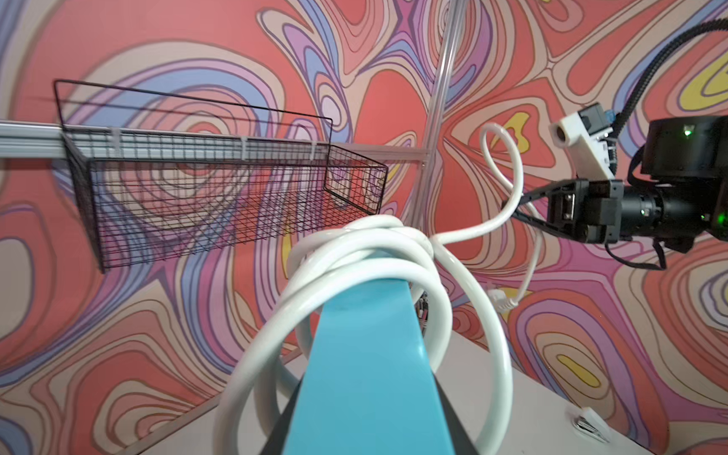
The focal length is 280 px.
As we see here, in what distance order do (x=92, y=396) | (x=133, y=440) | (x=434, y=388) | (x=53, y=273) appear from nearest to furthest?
(x=434, y=388) < (x=53, y=273) < (x=92, y=396) < (x=133, y=440)

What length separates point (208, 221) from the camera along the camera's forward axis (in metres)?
0.471

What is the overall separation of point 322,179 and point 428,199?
0.414 meters

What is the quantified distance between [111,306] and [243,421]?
10.42 inches

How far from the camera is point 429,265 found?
0.394 ft

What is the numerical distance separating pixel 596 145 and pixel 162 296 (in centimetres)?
63.8

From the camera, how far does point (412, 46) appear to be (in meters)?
0.709

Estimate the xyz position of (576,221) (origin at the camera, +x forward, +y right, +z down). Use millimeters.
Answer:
(333, 251, -7)

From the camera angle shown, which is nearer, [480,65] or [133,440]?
[133,440]

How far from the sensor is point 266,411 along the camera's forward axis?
0.074 m

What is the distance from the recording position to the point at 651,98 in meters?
0.544

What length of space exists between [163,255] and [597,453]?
861mm

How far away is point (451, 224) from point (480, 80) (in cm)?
37.8

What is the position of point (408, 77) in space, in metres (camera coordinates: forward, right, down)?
(0.733, 0.117, -0.367)

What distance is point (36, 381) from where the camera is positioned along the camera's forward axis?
1.180 feet

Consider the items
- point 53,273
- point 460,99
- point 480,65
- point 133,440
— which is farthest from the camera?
point 460,99

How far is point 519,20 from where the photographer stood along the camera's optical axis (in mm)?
672

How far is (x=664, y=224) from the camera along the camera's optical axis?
1.040ft

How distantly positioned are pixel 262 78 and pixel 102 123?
0.752ft

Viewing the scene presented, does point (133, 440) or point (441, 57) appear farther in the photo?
point (441, 57)

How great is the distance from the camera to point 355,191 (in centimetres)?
70.4

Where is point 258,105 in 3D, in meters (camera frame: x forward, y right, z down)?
(0.482, -0.180, -0.196)

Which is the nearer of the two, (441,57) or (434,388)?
(434,388)
